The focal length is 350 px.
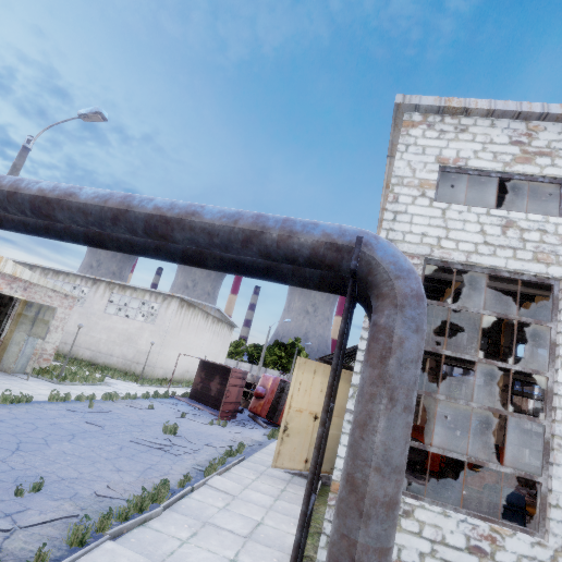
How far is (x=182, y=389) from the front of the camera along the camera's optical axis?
3188cm

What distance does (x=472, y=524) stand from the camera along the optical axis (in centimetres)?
641

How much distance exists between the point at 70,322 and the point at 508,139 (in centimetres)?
3744

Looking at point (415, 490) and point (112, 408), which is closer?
point (415, 490)

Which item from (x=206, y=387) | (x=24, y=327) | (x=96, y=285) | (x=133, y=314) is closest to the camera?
(x=24, y=327)

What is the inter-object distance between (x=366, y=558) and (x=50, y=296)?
23707mm

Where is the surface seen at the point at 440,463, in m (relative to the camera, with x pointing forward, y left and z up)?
(17.49, -8.22, -9.39)

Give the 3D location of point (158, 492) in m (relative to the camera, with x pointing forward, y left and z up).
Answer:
(8.15, 2.84, -4.95)

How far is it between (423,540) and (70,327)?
3605 cm

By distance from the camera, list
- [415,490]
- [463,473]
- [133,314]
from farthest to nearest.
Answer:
[133,314] > [463,473] > [415,490]

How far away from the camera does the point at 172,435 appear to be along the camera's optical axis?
47.2 feet

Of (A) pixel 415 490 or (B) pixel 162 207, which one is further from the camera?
(A) pixel 415 490

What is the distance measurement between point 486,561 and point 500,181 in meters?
10.5

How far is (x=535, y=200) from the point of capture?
1114 cm

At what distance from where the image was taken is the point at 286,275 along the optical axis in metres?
5.08

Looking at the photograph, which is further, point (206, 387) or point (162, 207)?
point (206, 387)

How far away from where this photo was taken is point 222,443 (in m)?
15.1

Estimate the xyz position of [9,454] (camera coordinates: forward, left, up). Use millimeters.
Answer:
(8880, 6770, -4348)

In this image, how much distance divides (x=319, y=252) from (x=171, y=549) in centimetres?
632

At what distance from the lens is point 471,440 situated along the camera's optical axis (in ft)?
55.6

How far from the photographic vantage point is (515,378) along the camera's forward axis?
2280 cm

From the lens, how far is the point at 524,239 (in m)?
7.79

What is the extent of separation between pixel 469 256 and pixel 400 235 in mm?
1632
